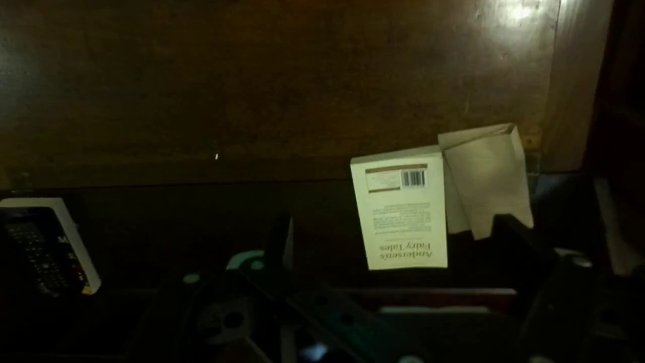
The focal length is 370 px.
### need width of the book at [397, 178]
Give it in cm.
12.4 cm

### How much distance separates the camera from the book at [397, 178] in cm?
52.0 cm

